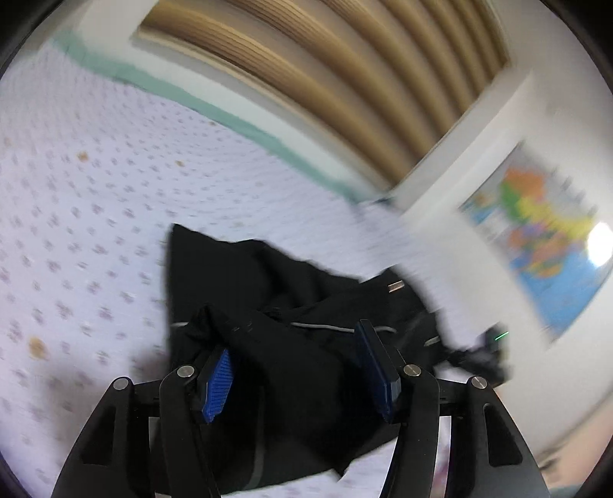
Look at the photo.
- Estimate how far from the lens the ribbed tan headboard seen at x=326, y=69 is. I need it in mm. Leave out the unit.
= 655
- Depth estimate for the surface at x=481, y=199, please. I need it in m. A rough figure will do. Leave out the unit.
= 0.98
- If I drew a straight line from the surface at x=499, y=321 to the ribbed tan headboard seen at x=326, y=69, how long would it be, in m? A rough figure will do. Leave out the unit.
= 1.33
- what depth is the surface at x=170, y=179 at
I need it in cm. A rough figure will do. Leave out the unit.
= 37
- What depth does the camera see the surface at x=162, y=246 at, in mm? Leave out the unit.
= 279
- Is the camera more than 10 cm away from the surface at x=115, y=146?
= yes
